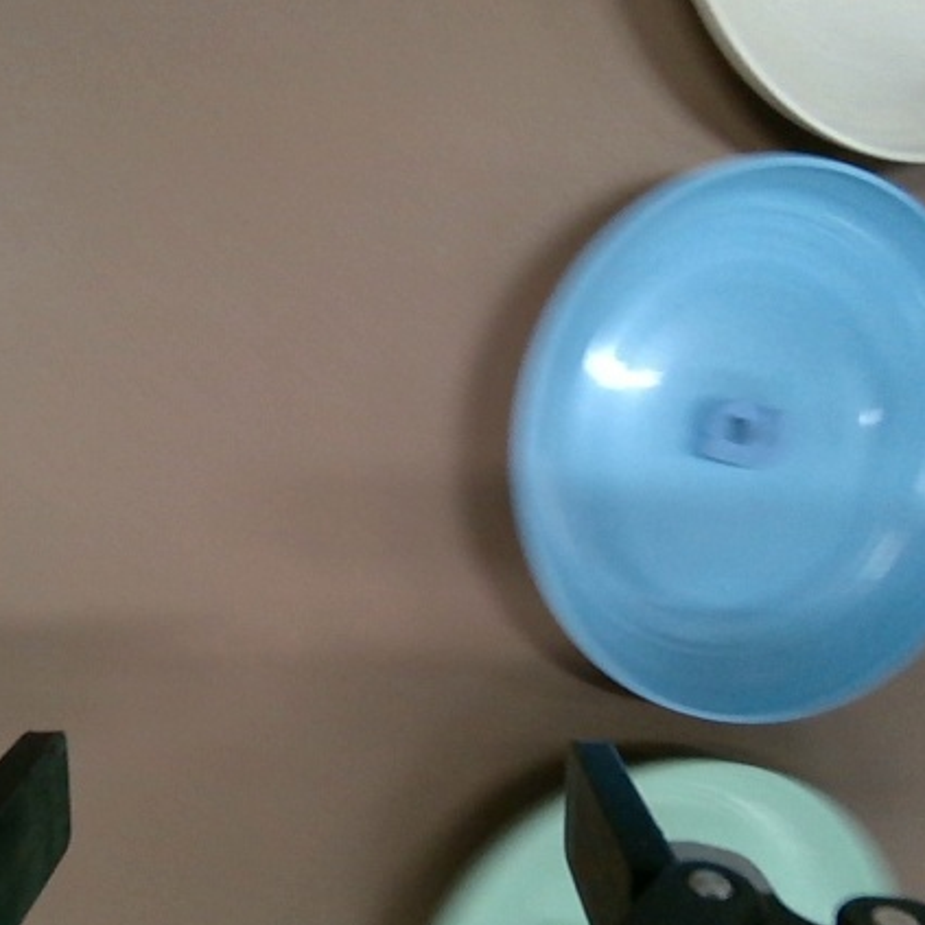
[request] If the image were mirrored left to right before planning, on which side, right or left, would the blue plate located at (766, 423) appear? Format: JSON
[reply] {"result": "left"}
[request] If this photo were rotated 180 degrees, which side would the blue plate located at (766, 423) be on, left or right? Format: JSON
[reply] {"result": "left"}
